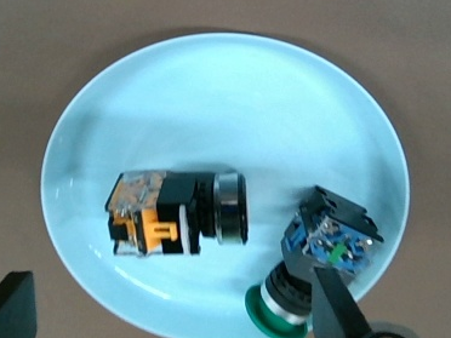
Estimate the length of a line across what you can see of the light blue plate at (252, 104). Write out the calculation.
True size ≈ 18.4 cm
Edges: (64, 261), (382, 111)
Apparent size = √((382 - 64)² + (261 - 111)²) = 352 px
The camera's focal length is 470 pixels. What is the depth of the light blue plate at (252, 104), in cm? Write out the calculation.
Distance = focal length × true size / apparent size = 470 × 18.4 / 352 = 24.6 cm
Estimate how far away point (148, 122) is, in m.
0.24
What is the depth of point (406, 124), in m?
0.24
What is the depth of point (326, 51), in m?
0.23
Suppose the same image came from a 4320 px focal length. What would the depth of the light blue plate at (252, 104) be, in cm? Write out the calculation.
Distance = focal length × true size / apparent size = 4320 × 18.4 / 352 = 225.8 cm
